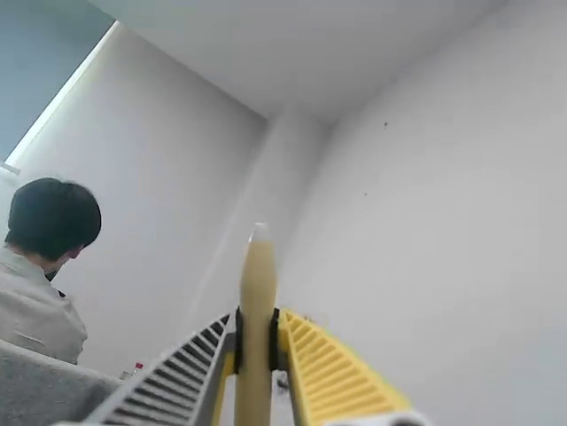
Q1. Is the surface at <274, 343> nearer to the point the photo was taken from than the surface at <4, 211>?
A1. Yes

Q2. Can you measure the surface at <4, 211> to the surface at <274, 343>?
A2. 2.435 meters

